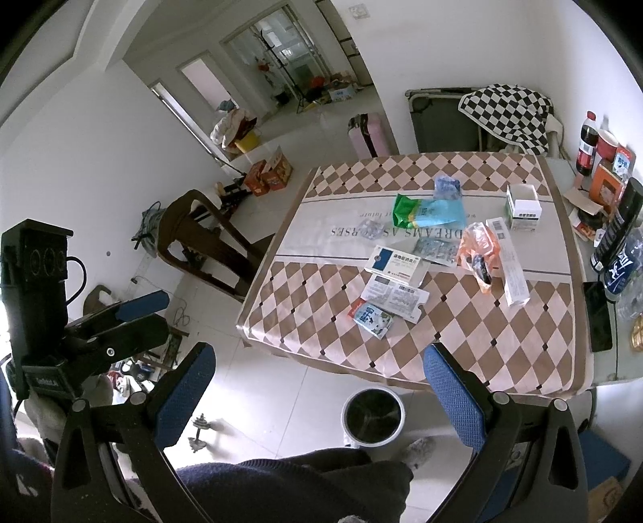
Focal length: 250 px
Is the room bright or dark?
Bright and well lit
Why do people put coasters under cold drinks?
Coasters keep moisture from the glass from marking the table.
What is the distance between the camera and the surface at (256, 203)? Measure in metres.
2.45 metres
Looking at this photo, what's the depth of the bin seen at (374, 416)? Measure in metres.
0.96 metres
Which one is deeper in the image, the surface at (252, 71) or the surface at (162, 176)?
the surface at (252, 71)
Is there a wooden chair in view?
Yes, there is.
Where along the depth axis is the spot seen at (372, 318), counting from the camera? Measure in metres.
0.52 metres
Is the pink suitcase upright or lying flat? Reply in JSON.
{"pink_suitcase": "upright"}
